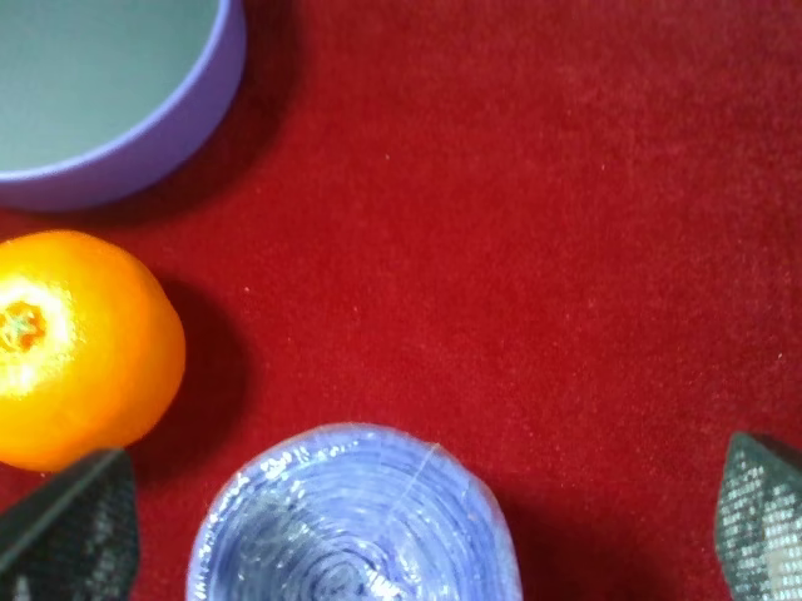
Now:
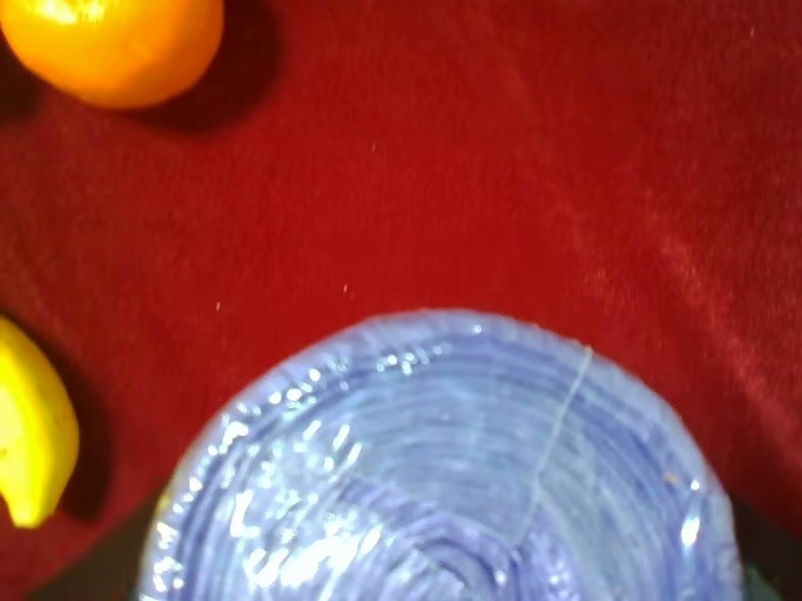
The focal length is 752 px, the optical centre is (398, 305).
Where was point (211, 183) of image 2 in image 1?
[159, 547]
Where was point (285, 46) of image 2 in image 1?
[253, 383]
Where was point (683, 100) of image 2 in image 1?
[707, 440]
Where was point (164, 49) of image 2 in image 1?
[106, 418]
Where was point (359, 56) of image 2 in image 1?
[336, 392]
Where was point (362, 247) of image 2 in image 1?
out of view
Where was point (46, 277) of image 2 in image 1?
out of view
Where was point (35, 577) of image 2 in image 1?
on the gripper
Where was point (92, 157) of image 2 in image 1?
hidden
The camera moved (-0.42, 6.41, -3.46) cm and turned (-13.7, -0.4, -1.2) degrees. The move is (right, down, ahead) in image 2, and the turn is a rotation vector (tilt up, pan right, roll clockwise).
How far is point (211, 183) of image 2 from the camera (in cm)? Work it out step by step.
Match in image 1: (159, 547)
Lens distortion: small
Corrected for the turn = (159, 547) rotated by (13.7, 0.4, 1.2) degrees = (172, 354)
Shift in y = 354 − 183 = 171 px
Pixels from centre = 354 − 305 = 49 px
Depth = (focal length × move down − pixels from centre × move ahead) / shift = (752 × 6.41 − 49 × (-3.46)) / 171 = (4820.32 − (-169.54)) / 171 = 4989.86 / 171 = 29.2 cm
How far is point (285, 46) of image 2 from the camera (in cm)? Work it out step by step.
Match in image 1: (253, 383)
Lens distortion: small
Corrected for the turn = (253, 383) rotated by (13.7, 0.4, 1.2) degrees = (258, 199)
Shift in y = 199 − 46 = 153 px
Pixels from centre = 199 − 305 = -106 px
Depth = (focal length × move down − pixels from centre × move ahead) / shift = (752 × 6.41 − (-106) × (-3.46)) / 153 = (4820.32 − 366.76) / 153 = 4453.56 / 153 = 29.1 cm
